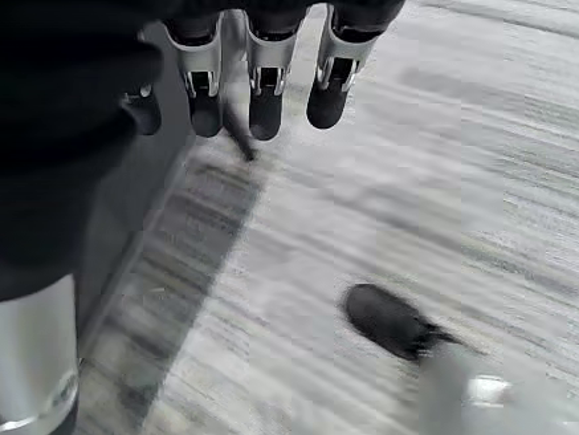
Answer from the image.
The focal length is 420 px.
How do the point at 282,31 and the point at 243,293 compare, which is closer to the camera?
the point at 282,31
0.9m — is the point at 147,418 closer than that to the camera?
yes
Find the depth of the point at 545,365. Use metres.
0.549m
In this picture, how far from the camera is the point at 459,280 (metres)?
0.590m
